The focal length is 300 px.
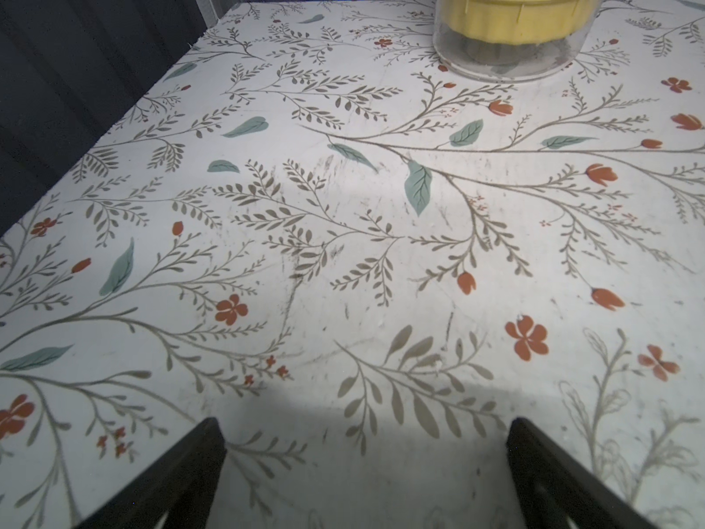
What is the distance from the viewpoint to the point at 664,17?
9.11 inches

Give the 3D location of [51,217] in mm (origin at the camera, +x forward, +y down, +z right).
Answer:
(184, -27, -179)

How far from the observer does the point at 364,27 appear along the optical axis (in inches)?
10.88

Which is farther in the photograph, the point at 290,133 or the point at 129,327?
the point at 290,133

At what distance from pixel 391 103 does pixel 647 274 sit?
0.565 feet

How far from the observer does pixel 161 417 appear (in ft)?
0.38

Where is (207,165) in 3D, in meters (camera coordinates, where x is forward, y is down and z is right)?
(0.194, -0.059, -0.092)

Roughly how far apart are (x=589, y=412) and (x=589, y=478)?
42 mm

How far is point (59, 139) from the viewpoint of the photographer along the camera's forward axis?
23.8cm

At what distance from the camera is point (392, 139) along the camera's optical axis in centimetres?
18.9

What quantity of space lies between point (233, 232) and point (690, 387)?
0.20m

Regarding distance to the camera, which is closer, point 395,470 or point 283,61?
point 395,470

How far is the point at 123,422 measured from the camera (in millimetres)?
117

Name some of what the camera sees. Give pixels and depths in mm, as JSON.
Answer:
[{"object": "yellow pencil cup", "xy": [509, 27], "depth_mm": 178}]

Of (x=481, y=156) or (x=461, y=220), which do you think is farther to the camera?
(x=481, y=156)

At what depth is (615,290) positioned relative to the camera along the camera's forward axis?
0.396 ft

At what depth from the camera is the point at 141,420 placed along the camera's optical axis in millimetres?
117

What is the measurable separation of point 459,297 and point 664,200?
0.12m
